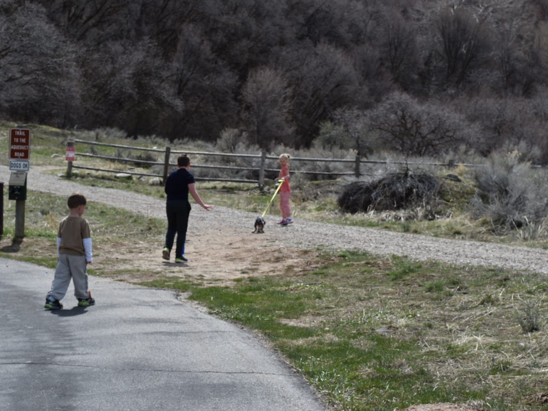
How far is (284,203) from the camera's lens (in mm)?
16545

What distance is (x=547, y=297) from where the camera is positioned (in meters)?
8.58

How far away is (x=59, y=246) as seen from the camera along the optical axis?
8281mm

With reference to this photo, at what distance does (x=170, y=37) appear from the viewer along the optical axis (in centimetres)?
6822

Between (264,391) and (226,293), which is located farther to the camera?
(226,293)

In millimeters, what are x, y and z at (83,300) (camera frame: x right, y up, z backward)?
(-2121, -1064, -8324)

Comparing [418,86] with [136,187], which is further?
[418,86]

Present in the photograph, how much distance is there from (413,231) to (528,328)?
361 inches

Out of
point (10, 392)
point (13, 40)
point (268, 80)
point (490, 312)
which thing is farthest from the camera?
point (268, 80)

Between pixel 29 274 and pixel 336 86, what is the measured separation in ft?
192

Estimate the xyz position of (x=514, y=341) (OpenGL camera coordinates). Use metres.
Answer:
(2.26, -1.27, -6.93)

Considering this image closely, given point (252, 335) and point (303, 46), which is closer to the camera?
point (252, 335)

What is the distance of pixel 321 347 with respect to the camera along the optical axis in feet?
22.7

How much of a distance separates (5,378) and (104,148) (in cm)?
3029

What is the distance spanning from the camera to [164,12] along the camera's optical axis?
2701 inches

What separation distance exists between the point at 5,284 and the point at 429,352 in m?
5.50

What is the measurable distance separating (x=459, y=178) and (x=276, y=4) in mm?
58021

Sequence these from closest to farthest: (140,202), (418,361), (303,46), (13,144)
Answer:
1. (418,361)
2. (13,144)
3. (140,202)
4. (303,46)

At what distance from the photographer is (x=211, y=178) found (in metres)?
25.5

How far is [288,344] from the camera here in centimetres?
695

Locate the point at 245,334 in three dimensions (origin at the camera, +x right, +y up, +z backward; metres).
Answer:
(-0.28, -1.28, -7.38)

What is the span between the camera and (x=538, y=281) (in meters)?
9.61

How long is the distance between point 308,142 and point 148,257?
51.4 m
